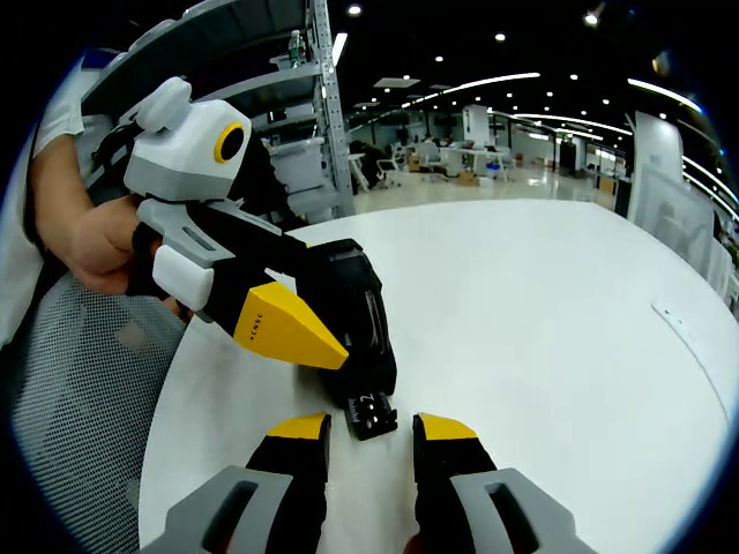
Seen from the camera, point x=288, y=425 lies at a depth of 8.8cm.
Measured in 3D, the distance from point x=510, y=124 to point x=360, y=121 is 359.1cm.
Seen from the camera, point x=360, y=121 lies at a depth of 468.2cm.
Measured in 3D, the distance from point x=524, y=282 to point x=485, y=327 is 9.8cm.
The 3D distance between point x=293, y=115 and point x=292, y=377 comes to 238.4cm.
